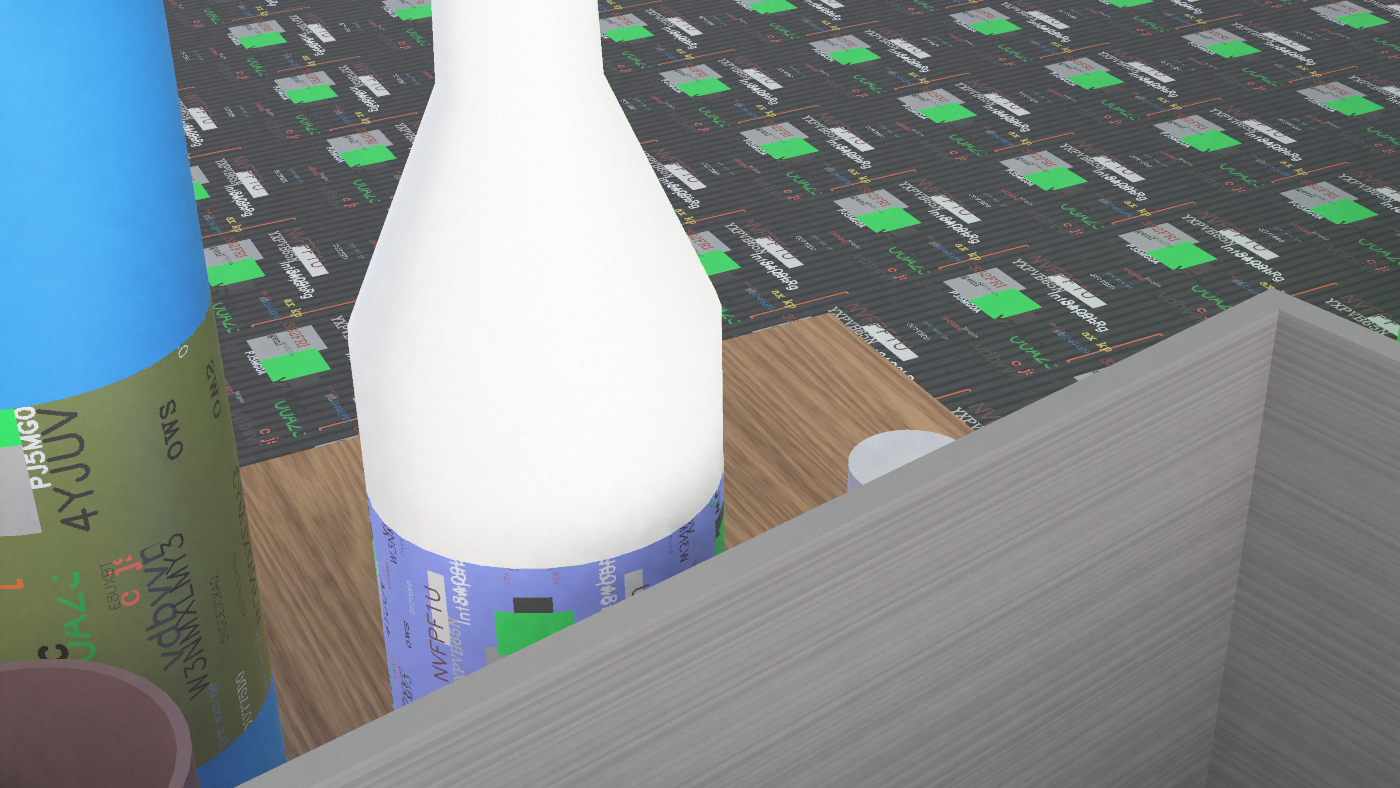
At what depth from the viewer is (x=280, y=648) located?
60.3 centimetres

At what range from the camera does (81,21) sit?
15.87 inches

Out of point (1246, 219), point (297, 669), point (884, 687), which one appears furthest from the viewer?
point (1246, 219)

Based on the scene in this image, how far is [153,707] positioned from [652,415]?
131 mm

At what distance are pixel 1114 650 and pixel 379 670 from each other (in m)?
0.247

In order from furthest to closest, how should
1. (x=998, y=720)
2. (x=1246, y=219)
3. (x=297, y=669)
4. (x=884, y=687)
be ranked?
(x=1246, y=219)
(x=297, y=669)
(x=998, y=720)
(x=884, y=687)

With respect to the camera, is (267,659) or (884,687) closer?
(884,687)

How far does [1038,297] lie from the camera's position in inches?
83.80

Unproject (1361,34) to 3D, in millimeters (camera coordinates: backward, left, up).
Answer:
(-2809, -957, 520)

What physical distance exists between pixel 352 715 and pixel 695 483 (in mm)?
223

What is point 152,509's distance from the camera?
0.457m

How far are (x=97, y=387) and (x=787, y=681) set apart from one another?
17.5 centimetres

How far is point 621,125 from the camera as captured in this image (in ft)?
1.217

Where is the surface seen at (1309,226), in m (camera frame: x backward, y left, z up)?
(-2.270, -0.712, 0.196)

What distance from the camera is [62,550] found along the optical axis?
1.471 ft

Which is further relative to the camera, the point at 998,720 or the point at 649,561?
the point at 998,720

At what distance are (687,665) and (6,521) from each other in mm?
184

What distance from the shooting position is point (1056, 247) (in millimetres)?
2233

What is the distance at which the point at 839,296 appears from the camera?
84.18 inches

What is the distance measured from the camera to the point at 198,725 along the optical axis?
49.2cm

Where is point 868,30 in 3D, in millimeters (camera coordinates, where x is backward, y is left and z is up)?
(-2856, -248, 534)

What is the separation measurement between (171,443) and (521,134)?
0.147 meters

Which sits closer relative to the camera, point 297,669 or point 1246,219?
point 297,669
